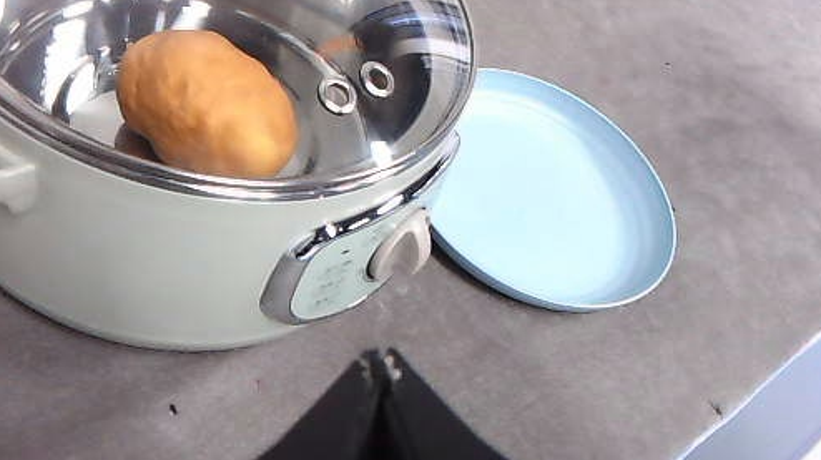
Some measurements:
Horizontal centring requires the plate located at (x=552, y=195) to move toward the left.
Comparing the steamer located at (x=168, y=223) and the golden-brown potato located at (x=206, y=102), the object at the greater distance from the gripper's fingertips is the golden-brown potato.
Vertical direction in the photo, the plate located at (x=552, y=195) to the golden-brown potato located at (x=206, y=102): up.
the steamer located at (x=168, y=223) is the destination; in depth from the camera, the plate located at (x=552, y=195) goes closer
